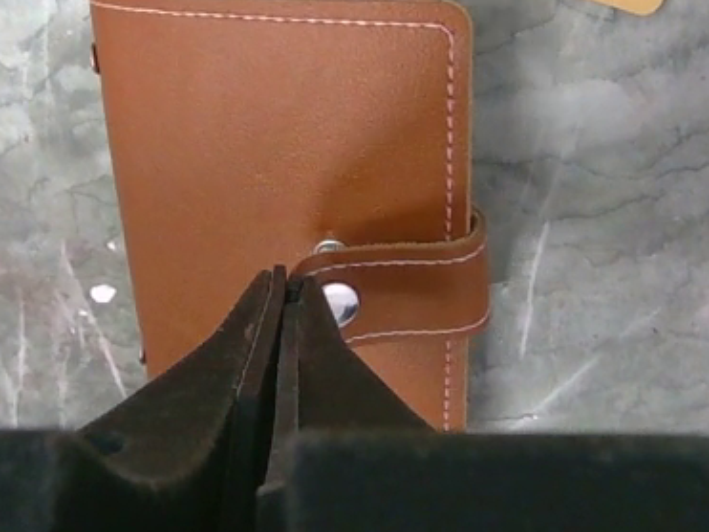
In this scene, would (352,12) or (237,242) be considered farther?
(237,242)

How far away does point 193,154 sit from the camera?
16.1 centimetres

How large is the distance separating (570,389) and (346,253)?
0.205 ft

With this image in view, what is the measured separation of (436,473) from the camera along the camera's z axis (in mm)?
33

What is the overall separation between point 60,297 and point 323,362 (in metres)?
0.140

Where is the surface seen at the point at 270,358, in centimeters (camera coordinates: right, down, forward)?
(-1.0, 1.1, 10.2)

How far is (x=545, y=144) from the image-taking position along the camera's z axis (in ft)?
0.509

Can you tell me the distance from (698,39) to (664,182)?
2.7 cm

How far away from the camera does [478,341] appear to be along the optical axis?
7.13 inches

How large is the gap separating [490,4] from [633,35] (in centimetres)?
2.5

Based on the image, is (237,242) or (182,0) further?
(237,242)

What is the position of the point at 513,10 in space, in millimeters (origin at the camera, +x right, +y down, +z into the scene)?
(28, -46, 145)

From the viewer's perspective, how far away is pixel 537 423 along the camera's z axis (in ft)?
0.610

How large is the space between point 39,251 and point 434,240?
0.377ft

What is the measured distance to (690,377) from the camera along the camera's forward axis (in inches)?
6.62

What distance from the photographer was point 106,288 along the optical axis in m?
0.211

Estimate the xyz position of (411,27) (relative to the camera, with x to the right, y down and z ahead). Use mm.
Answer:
(9, -39, 135)

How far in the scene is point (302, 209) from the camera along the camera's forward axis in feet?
0.521

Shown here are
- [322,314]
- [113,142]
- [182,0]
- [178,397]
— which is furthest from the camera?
[113,142]

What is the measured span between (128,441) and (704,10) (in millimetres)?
114

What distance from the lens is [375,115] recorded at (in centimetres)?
14.4

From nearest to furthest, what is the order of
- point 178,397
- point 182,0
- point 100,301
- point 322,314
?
point 178,397, point 322,314, point 182,0, point 100,301

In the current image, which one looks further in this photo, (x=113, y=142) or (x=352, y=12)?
(x=113, y=142)
